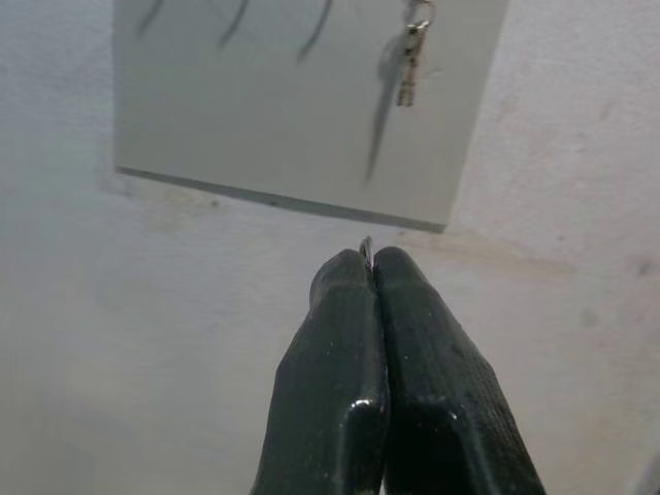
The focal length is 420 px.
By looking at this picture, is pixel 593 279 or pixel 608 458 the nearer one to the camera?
pixel 593 279

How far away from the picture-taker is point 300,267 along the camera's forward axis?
379mm

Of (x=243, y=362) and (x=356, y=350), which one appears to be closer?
(x=356, y=350)

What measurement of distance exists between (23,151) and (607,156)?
1.602 feet

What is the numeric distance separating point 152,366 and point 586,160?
1.463ft

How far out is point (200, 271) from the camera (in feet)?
1.281

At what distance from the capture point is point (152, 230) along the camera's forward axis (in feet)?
1.248

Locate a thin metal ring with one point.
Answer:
(366, 244)

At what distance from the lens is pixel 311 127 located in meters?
0.331

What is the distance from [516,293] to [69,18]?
431 millimetres

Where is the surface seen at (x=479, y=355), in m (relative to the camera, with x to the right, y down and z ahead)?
(0.024, 0.018, 0.067)

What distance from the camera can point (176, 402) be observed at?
0.448 m

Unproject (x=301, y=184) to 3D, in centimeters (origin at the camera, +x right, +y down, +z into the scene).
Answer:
(-2.2, -4.8, 34.9)

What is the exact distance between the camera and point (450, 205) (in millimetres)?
347

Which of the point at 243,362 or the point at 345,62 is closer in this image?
the point at 345,62

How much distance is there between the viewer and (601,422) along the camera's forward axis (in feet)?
1.363

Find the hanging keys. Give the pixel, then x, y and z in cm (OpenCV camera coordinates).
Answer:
[413,62], at (6.2, -13.2, 30.7)

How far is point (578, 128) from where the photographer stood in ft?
1.060

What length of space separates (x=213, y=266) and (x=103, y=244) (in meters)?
0.106
